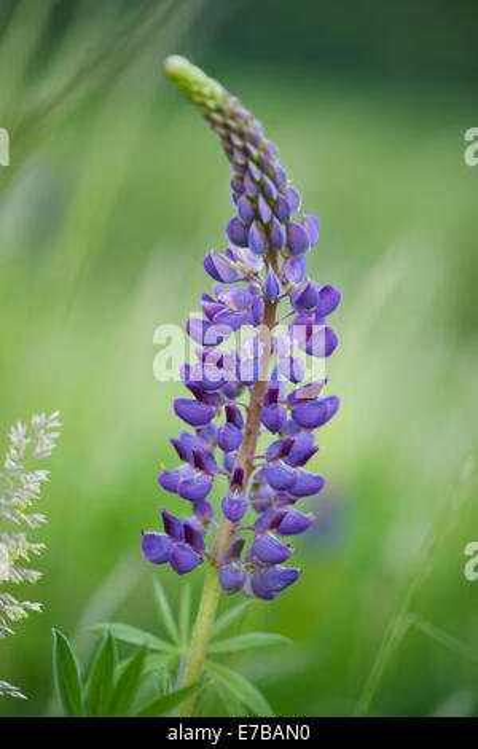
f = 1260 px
The hairy green stem at pixel (225, 523) is at a depth of 436 millimetres.
The distance from the camera to pixel (18, 496) is 401 millimetres.
In camera coordinates, pixel (260, 394) has a depth of 431 millimetres.
Along the camera's viewing axis, pixel (290, 396) is 433 millimetres out.
The green lupine leaf at pixel (67, 676) and the hairy green stem at pixel (225, 523) are 74 millimetres apart.
Measured from the camera, the purple petal at pixel (316, 411) is 423 millimetres away.
